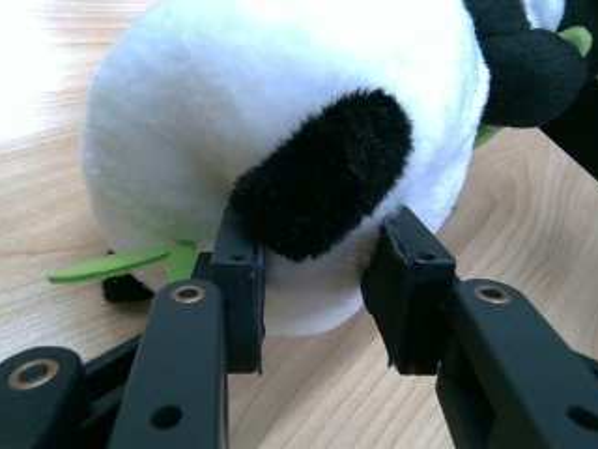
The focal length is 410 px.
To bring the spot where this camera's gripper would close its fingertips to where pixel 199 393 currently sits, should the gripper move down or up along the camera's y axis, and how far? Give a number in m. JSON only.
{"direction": "down", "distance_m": 0.020}

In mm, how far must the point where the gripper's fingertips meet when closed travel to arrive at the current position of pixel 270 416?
87

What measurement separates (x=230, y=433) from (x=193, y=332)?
10.4 centimetres

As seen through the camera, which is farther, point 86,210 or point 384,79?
point 86,210

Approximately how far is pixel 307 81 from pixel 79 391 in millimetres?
72

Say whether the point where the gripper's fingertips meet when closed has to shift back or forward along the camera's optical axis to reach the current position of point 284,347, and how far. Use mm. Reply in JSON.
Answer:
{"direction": "forward", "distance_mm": 65}

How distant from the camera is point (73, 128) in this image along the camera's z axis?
191 millimetres

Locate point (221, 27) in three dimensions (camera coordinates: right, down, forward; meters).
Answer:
(-0.018, -0.046, 0.094)

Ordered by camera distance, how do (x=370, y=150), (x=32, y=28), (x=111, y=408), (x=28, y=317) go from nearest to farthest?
(x=111, y=408)
(x=370, y=150)
(x=28, y=317)
(x=32, y=28)

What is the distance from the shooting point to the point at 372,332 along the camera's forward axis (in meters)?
0.20

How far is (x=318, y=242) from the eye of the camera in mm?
89

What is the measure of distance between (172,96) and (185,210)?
1.21 inches

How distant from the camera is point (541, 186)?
1.281 feet

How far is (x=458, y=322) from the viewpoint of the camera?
0.07 metres

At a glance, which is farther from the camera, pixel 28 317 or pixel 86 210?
pixel 86 210

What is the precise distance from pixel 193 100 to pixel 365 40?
43mm

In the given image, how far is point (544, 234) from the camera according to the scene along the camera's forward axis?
0.34m

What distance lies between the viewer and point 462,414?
7.1 centimetres

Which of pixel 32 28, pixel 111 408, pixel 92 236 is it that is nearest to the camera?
pixel 111 408

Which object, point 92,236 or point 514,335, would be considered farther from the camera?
point 92,236

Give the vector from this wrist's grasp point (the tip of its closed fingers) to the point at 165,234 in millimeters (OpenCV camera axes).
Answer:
(-41, 1, 4)

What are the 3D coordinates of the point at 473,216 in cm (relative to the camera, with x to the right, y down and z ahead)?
(12.8, -0.6, 30.7)

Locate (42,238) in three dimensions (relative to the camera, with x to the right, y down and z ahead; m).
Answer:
(-0.102, 0.006, 0.154)

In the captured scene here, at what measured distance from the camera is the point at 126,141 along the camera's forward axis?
96mm

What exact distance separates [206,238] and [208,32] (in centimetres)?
5.2

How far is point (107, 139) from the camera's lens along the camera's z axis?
0.10 m

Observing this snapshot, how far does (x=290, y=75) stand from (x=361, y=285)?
0.176 feet
